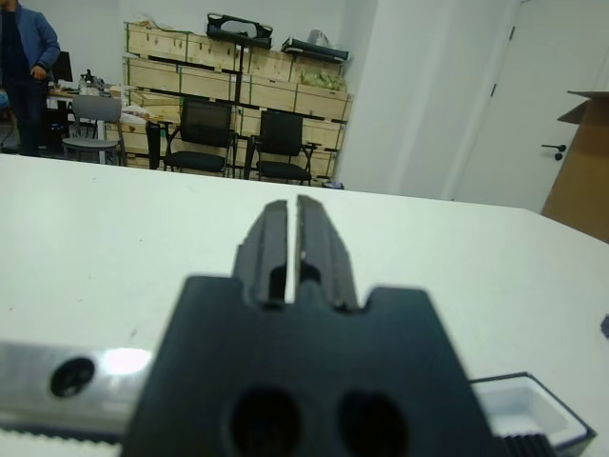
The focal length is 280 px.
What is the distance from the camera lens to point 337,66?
8.450 ft

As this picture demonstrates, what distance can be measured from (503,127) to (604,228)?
114.9 centimetres

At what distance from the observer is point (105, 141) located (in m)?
2.137

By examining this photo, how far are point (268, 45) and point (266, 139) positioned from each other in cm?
82.7

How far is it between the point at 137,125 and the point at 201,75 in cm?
69.7

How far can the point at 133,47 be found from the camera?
2356 millimetres

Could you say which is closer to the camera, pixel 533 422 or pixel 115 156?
pixel 533 422

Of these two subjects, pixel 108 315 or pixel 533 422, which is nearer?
pixel 533 422

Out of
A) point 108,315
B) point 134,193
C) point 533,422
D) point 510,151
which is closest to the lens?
point 533,422

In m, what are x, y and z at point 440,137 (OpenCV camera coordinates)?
(1.357, -0.823, 2.500)

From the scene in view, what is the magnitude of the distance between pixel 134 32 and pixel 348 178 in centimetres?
221.1

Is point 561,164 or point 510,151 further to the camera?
point 510,151

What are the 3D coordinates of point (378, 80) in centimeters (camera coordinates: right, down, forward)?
(75.5, -124.8, 234.3)

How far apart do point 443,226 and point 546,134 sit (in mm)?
2070

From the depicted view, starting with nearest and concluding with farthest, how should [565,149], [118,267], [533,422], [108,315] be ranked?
[533,422] < [108,315] < [118,267] < [565,149]

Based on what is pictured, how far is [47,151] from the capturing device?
2462mm

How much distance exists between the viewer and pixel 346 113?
2513 millimetres

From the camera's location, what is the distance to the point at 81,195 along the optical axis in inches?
16.77

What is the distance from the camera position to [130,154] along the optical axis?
2292mm

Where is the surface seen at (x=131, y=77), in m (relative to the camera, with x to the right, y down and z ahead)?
(-1.333, -1.302, 2.389)

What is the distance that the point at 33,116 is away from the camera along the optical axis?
2.272 metres

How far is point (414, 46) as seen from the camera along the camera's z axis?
2259 mm

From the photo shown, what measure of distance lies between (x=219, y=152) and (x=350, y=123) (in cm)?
117.4
